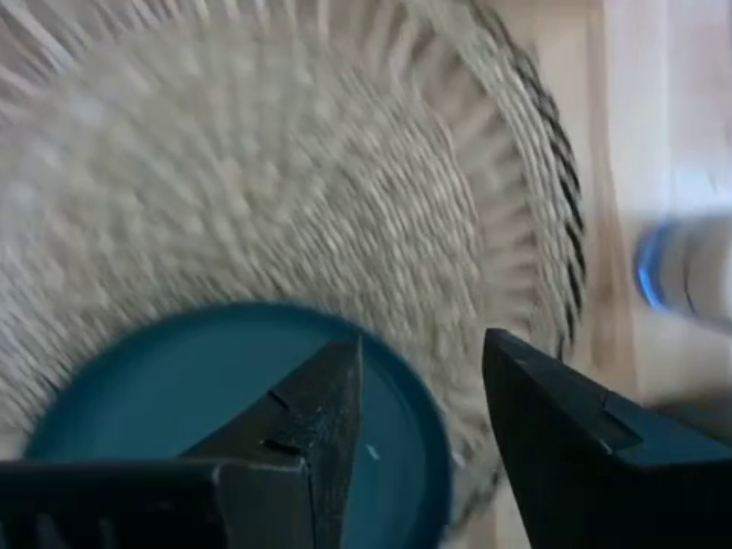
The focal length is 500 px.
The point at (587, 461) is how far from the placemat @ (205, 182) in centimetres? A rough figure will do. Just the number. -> 21
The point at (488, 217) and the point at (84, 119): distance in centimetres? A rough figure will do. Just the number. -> 20
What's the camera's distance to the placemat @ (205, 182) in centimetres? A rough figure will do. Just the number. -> 24
